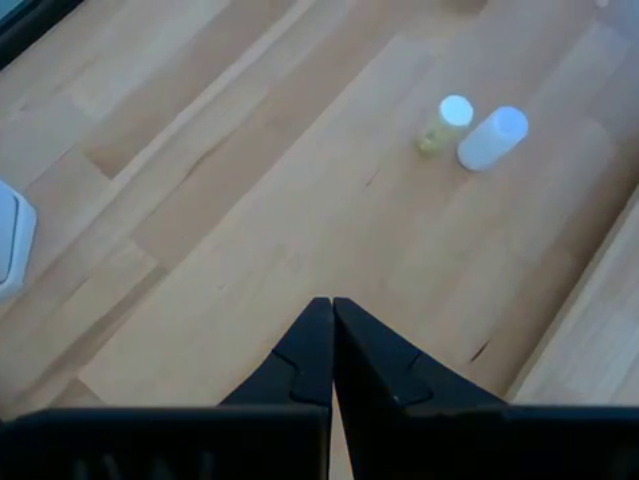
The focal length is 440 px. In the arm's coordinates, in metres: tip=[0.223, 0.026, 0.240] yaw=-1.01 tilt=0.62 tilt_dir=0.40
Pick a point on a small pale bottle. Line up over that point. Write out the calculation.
Small pale bottle: at (449, 125)
Where the gripper would land: (265, 347)
Offset right in the image ≈ 0.139 m
Offset up in the image ≈ 0.170 m
Image right, in the arm's axes = (cos(yaw), sin(yaw)) = (cos(-1.01), sin(-1.01)) = (0.532, -0.847)
Image up, in the arm's axes = (-sin(yaw), cos(yaw)) = (0.847, 0.532)
Move = offset right × image right + offset up × image up = 0.139 × (0.532, -0.847) + 0.170 × (0.847, 0.532) = (0.218, -0.027) m
Goal = tip + move = (0.223, 0.026) + (0.218, -0.027) = (0.441, -0.001) m
Length of the move = √(0.218² + (-0.027)²) = 0.220 m
Lined up before moving (within 0.02 m)? 0.220 ≥ 0.02, so no
